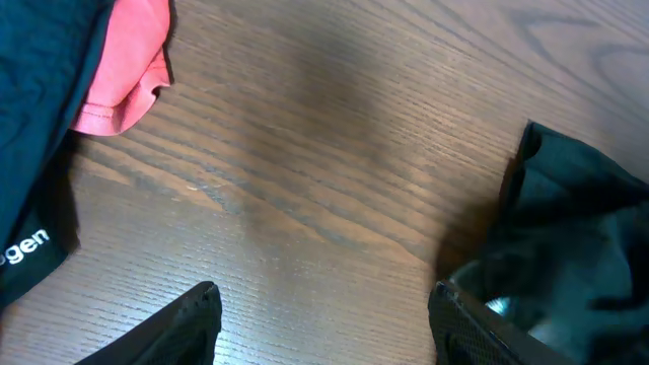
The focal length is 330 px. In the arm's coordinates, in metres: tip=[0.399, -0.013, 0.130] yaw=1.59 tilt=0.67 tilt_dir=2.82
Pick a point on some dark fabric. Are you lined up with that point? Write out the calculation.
Dark fabric: at (53, 30)
Spot straight below the gripper: (275, 264)
Error right in the image ≈ -0.127 m
Error up in the image ≈ 0.125 m
Image right, in the arm's axes = (cos(yaw), sin(yaw)) = (cos(1.59), sin(1.59)) = (-0.019, 1.000)
Image up, in the arm's axes = (-sin(yaw), cos(yaw)) = (-1.000, -0.019)
Move = error right * image right + error up * image up = -0.127 * (-0.019, 1.000) + 0.125 * (-1.000, -0.019) = (-0.123, -0.129) m
Goal = tip + move = (0.399, -0.013) + (-0.123, -0.129) = (0.276, -0.142) m
Distance to move = sqrt((-0.123)^2 + (-0.129)^2) = 0.178 m
Lined up (within 0.02 m)? 0.178 >= 0.02, so no
